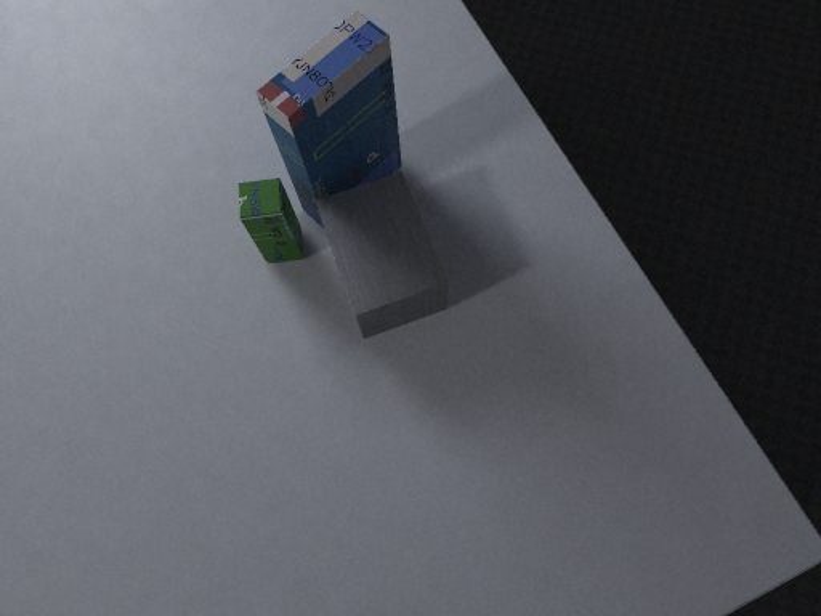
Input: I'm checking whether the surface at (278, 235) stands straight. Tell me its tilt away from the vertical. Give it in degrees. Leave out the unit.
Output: 0
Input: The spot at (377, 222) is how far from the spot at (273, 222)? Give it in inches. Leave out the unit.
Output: 3
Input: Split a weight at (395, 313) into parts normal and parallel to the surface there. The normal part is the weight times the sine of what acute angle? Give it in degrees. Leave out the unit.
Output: 0
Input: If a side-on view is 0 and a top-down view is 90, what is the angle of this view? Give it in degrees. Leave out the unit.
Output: 70
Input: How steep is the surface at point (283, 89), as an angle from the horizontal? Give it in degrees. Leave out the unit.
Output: 0
